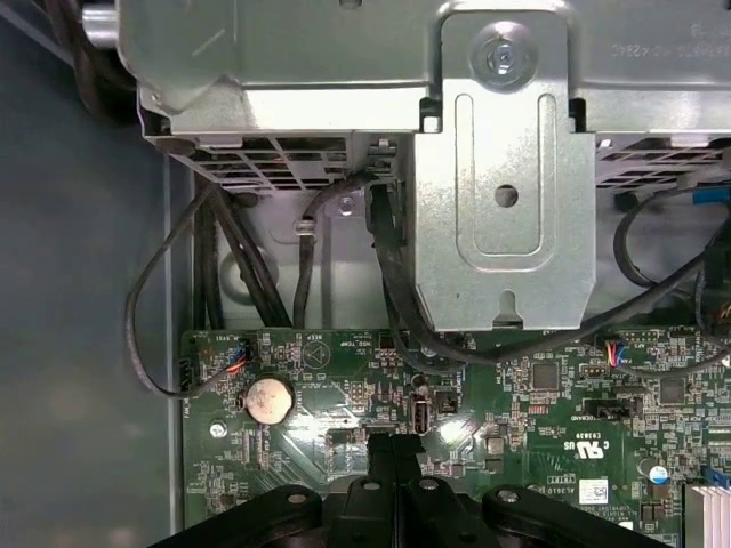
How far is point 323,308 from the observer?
0.215m

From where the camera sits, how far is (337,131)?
123mm

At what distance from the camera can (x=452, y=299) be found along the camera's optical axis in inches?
4.69

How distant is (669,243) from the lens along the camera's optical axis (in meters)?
0.216

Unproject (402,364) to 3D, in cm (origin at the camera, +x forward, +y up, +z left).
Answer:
(20.2, -3.8, -1.8)

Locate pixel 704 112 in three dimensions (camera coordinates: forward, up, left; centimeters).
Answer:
(12.2, 4.5, -9.3)

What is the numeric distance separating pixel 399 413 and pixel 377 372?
0.068 feet

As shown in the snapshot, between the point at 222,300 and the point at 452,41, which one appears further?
the point at 222,300

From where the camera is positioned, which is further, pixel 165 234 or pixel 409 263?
pixel 165 234

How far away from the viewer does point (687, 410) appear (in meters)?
0.203

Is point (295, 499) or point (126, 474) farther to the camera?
point (126, 474)

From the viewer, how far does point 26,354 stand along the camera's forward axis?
111mm

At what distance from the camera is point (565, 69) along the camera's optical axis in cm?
11.9

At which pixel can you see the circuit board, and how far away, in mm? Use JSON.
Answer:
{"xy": [514, 389], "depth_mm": 202}

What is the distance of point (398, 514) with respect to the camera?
0.116 metres

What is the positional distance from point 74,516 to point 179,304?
93 millimetres

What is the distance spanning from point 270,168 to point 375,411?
11.3 cm

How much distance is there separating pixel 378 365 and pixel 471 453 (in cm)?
5.7
